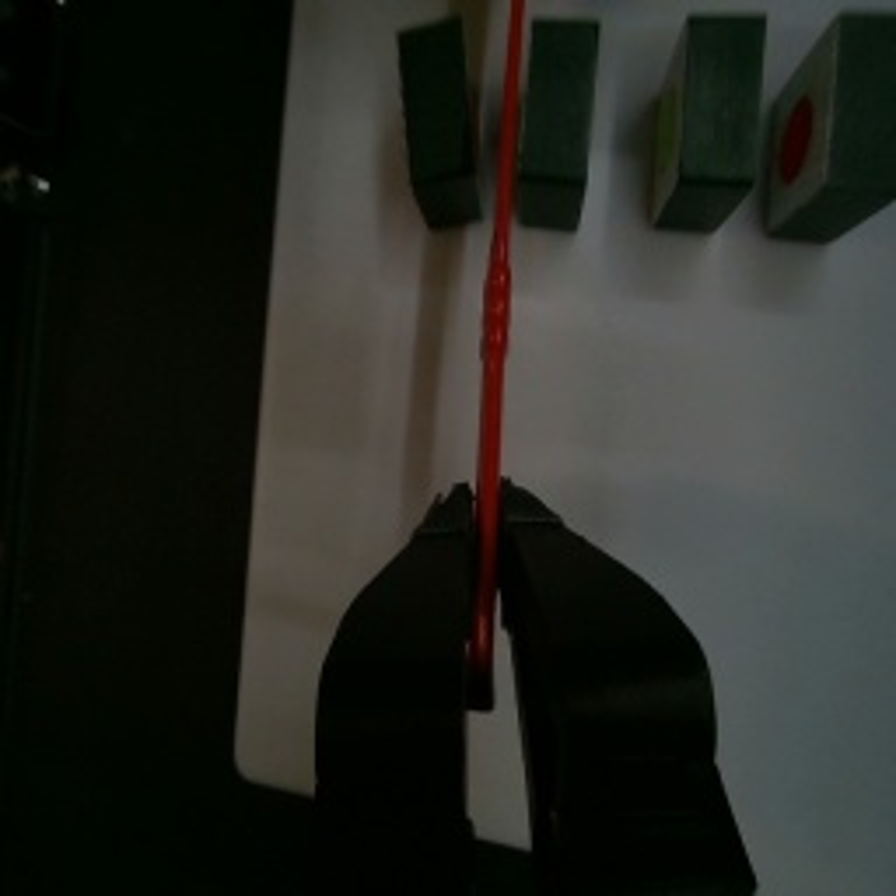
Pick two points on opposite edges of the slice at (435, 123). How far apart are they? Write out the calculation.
True size ≈ 2.1 cm
Edge pixels: (408, 126), (471, 120)
Size in the image = sqrt((471 - 408)^2 + (126 - 120)^2) = 63 px
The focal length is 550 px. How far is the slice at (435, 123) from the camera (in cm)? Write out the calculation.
Distance = focal length * true size / size in the image = 550 * 2.1 / 63 = 18.3 cm
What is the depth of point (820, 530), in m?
0.195
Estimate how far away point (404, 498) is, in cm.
21.8
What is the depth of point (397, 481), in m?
0.219
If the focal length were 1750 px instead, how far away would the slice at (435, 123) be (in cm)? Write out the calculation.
Distance = focal length * true size / size in the image = 1750 * 2.1 / 63 = 58.3 cm
